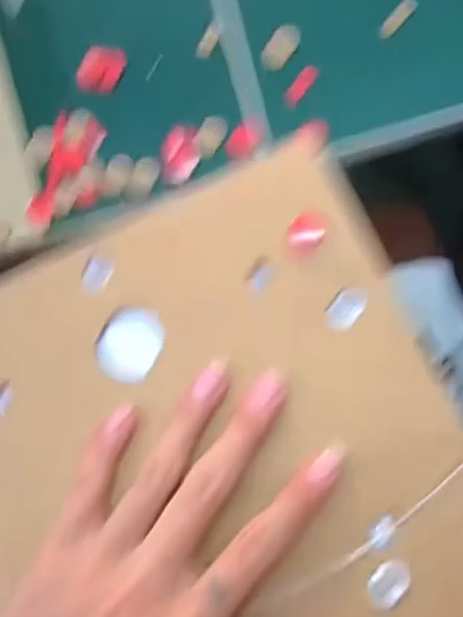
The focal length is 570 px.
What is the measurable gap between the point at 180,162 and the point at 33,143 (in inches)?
3.08

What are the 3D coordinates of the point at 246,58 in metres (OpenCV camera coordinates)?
(0.009, -0.123, 0.307)

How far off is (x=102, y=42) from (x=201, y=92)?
5.8cm

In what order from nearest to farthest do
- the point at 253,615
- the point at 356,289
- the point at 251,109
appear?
the point at 253,615
the point at 356,289
the point at 251,109

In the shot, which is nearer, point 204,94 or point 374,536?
point 374,536

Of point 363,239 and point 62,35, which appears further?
point 62,35

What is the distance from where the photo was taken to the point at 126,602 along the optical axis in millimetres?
190

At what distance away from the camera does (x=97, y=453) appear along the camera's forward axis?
0.23 m

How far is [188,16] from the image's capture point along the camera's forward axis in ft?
1.04

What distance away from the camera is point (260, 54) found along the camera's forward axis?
0.31 metres

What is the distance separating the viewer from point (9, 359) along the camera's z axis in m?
0.26

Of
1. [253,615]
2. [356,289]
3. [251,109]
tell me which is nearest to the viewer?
[253,615]

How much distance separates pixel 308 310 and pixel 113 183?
0.13 meters

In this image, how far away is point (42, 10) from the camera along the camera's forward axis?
32.6 centimetres

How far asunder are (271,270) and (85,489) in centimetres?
11.7

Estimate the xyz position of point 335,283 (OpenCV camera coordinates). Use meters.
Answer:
(0.044, -0.009, 0.239)

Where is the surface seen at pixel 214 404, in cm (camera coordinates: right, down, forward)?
(-0.6, 4.0, 22.8)

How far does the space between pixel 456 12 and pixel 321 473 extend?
10.66 inches

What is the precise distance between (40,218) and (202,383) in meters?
0.14

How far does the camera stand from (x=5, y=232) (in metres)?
0.31

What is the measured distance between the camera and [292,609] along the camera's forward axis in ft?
0.68

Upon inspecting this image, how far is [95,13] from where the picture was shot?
1.056 feet
